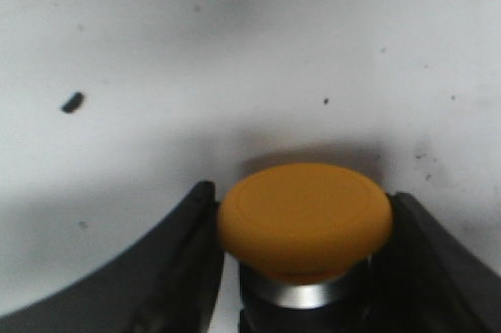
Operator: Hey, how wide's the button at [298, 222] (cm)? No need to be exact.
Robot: 4 cm
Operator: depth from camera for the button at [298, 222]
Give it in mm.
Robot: 101 mm
